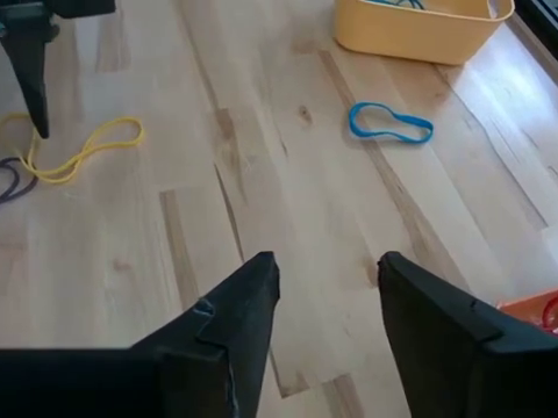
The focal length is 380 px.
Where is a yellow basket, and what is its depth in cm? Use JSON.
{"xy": [441, 34], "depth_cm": 32.3}
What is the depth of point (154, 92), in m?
0.313
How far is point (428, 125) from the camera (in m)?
0.321
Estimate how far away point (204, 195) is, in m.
0.274
